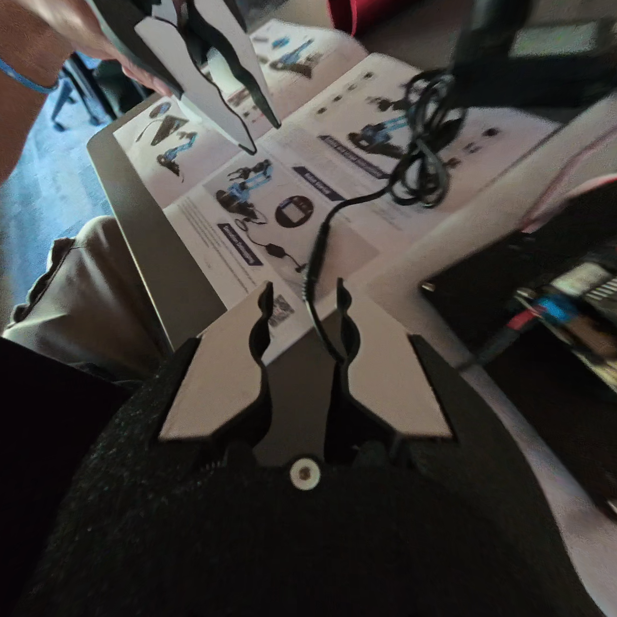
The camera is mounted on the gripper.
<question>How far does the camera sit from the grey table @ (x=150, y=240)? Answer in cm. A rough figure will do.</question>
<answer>26 cm, roughly.</answer>
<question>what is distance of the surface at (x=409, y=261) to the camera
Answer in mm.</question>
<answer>Maybe 182 mm.</answer>
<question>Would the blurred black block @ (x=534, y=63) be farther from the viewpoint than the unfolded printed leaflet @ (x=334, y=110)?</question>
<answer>no</answer>
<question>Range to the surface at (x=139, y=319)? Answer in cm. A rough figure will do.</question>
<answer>Looks like 42 cm.</answer>
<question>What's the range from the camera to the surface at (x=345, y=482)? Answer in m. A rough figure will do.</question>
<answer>It's roughly 0.05 m from the lens.</answer>
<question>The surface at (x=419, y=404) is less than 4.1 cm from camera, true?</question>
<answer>no</answer>
